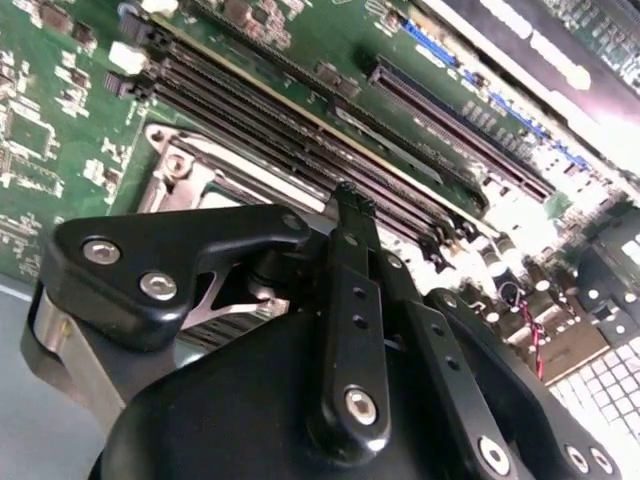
### From the camera, how far is pixel column 75, row 204?
18.0 centimeters

### How far from pixel column 178, row 123 is pixel column 75, row 204?
6.7 centimeters

### If you measured from the camera, would pixel column 591, row 19 or pixel column 170, row 114 be closer?
pixel column 591, row 19

### Distance of pixel column 476, row 216 from camera < 30 centimeters? (yes/no)
yes

### Along the viewing direction, how far away is pixel column 94, row 22?
13.7 centimeters

### Which is farther out, pixel column 178, row 123 or pixel column 142, row 332?
pixel column 178, row 123

### how far between pixel column 142, row 332 and pixel column 591, row 19
16.0 centimeters

